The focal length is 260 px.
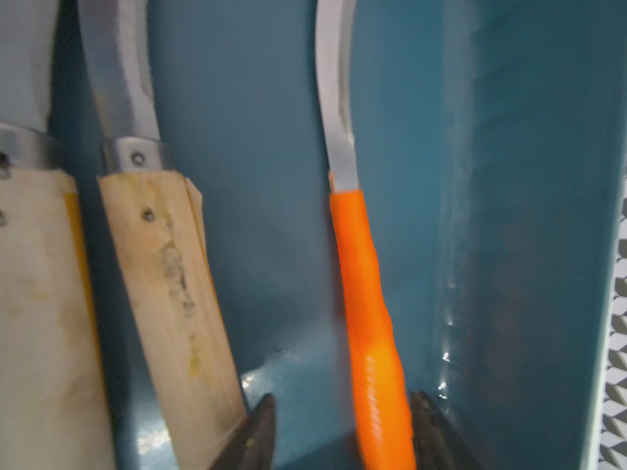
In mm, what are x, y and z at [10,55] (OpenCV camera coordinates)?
(-77, -43, 69)

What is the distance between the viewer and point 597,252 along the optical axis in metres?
0.115

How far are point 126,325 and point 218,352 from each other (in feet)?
0.135

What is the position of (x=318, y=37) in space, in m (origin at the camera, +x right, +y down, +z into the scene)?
(0.002, -0.076, 0.109)

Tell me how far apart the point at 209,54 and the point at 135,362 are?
0.109 m

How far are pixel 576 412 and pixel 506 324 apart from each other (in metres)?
0.044

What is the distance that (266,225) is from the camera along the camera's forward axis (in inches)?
4.52

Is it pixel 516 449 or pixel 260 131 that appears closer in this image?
pixel 260 131

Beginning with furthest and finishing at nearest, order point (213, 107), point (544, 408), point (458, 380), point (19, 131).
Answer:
point (458, 380) → point (544, 408) → point (213, 107) → point (19, 131)

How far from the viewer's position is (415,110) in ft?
0.460

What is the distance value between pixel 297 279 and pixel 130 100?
86 millimetres

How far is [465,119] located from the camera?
0.504 feet

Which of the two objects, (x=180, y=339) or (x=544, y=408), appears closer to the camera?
(x=180, y=339)

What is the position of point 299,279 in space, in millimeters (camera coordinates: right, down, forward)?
(-7, 20, 125)

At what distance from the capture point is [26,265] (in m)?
0.063

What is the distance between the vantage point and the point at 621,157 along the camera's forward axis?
10.9 centimetres

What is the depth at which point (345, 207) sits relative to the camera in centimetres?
11.1

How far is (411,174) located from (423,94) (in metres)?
0.039

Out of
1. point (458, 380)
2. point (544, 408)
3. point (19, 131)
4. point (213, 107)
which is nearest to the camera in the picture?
point (19, 131)

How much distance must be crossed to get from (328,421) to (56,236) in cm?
13.8

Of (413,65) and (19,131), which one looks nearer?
(19,131)

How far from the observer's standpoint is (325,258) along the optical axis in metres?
0.129

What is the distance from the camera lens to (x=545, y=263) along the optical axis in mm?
131
